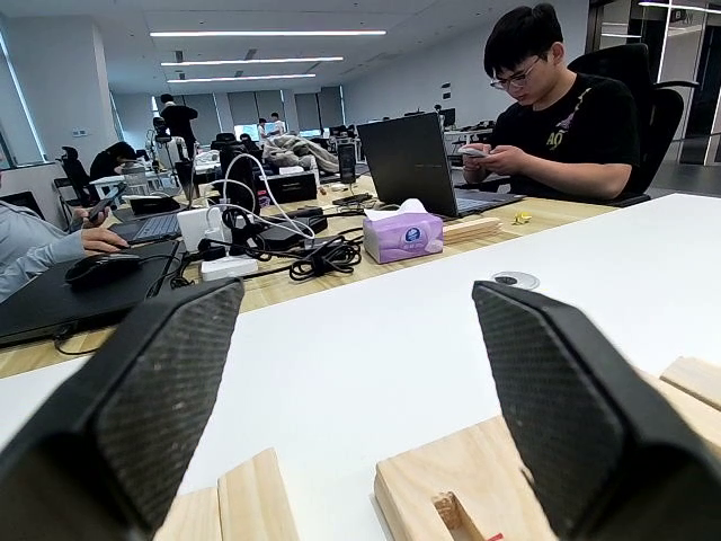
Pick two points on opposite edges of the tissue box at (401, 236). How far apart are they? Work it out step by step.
True size: about 14.2 cm
Endpoints: (363, 242), (441, 231)
Apparent size = sqrt((441 - 363)^2 + (242 - 231)^2) = 79 px
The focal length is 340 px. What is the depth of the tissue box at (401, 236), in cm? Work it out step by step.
Depth = focal length * true size / apparent size = 340 * 14.2 / 79 = 61.1 cm
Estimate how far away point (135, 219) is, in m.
1.155
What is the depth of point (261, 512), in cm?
18.8
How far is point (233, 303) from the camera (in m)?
0.093
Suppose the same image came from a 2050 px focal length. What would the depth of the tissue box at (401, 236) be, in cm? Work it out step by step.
Depth = focal length * true size / apparent size = 2050 * 14.2 / 79 = 368.5 cm
